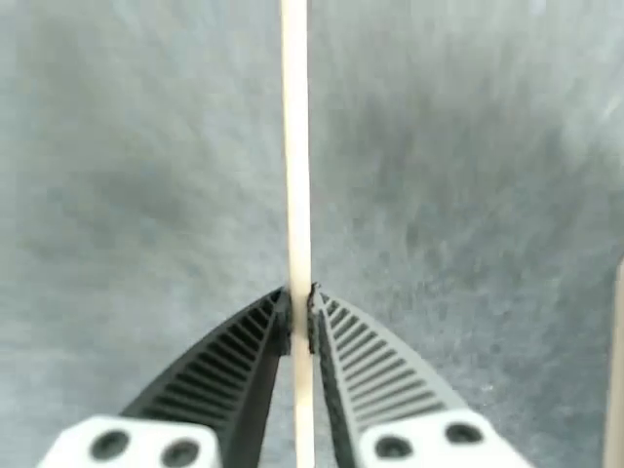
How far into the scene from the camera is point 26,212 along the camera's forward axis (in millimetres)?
232

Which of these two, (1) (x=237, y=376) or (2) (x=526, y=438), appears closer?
(1) (x=237, y=376)

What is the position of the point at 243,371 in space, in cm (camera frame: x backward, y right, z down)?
(-9.7, -1.5, 3.1)

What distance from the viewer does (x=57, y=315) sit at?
23.1cm

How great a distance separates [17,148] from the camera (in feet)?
0.757

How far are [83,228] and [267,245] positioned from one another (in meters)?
0.097

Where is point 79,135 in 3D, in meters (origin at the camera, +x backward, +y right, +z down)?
(-0.226, -0.119, -0.050)

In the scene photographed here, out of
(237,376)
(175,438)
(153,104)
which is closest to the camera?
(175,438)

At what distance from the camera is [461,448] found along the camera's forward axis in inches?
2.86

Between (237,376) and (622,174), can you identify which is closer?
(237,376)

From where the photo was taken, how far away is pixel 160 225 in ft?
0.726

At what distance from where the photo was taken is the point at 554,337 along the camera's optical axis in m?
0.194

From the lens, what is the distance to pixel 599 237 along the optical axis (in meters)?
0.190

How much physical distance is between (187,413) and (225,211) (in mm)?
140

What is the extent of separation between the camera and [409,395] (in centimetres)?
8.6

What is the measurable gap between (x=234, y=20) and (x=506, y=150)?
0.140 meters

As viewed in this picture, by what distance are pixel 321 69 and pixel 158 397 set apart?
0.543 ft

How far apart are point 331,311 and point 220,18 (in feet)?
0.535

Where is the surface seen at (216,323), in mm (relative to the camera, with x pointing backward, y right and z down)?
(-218, -47, 44)

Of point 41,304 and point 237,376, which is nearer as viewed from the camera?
point 237,376

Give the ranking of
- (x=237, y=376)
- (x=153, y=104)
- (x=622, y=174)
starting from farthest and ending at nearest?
(x=153, y=104), (x=622, y=174), (x=237, y=376)

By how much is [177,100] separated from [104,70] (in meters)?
0.042

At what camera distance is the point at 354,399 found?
8.7 cm
